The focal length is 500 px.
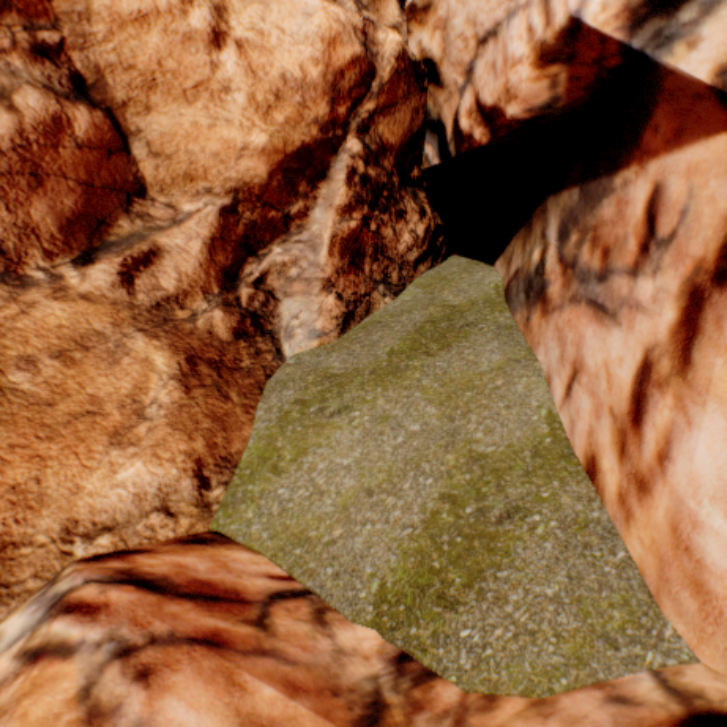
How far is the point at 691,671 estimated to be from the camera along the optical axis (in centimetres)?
409

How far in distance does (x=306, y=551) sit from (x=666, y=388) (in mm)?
4543

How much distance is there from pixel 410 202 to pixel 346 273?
2.30 m

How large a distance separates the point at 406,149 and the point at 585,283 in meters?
4.78

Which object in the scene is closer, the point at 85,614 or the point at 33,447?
the point at 85,614

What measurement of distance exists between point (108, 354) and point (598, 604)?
6332 millimetres

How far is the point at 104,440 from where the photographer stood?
249 inches

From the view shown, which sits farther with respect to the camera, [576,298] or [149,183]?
[149,183]

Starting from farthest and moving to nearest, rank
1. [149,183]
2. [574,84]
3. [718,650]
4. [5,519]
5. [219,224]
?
[219,224] > [149,183] > [574,84] > [5,519] > [718,650]

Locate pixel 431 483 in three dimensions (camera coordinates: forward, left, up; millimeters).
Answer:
(6584, -905, -1528)

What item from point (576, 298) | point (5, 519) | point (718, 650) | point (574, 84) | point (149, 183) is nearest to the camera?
point (718, 650)

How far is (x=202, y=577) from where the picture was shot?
5.82 m

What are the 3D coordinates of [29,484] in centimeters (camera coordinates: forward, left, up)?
(563, 344, -123)

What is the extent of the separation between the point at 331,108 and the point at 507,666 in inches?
295

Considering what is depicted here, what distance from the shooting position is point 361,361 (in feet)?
29.2

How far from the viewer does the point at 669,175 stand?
15.9 feet

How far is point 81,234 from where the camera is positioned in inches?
271

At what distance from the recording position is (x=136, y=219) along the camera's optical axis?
24.3 ft

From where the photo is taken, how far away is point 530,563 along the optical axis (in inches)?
211

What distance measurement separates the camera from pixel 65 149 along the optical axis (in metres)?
6.33

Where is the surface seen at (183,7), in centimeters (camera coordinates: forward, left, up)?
(603, 215, 431)

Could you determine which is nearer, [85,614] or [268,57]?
[85,614]

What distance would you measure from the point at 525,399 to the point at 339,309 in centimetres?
400
